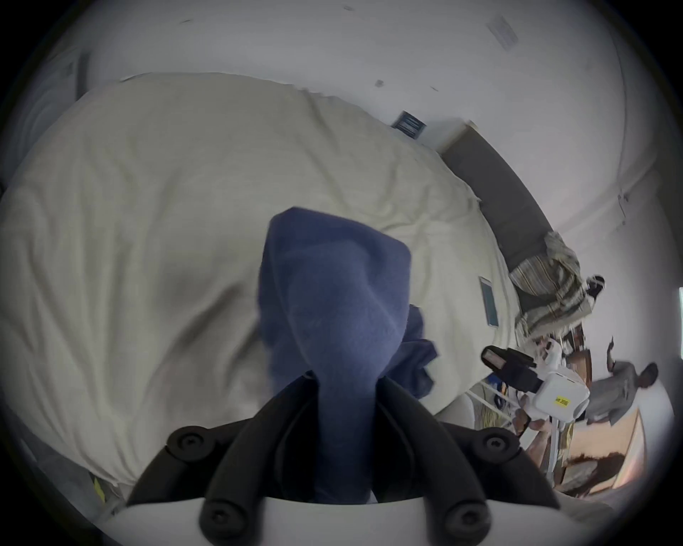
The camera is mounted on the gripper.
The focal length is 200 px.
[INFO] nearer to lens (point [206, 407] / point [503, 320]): Point [206, 407]
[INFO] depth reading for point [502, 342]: 0.50 m
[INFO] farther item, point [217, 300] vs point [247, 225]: Point [247, 225]
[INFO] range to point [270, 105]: 0.43 m
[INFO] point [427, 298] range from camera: 0.39 m
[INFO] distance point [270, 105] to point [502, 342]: 1.02 m
